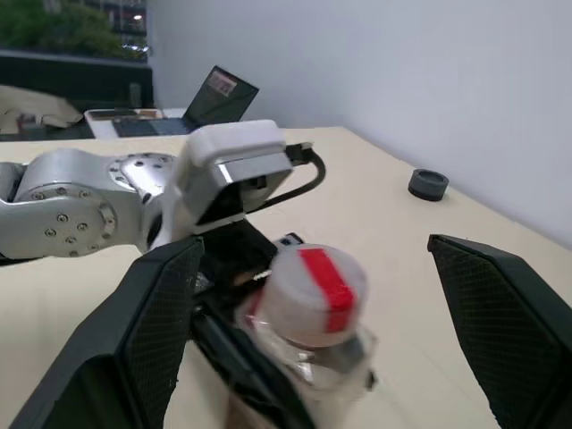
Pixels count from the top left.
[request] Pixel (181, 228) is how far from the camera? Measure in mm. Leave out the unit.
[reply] 181
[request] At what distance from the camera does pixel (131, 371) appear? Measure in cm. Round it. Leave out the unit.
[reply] 6
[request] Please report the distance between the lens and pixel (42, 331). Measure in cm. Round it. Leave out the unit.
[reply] 28
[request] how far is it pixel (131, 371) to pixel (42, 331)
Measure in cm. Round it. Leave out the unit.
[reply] 29
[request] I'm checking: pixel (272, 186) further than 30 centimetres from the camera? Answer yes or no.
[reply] no
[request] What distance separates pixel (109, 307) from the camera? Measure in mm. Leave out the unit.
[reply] 65
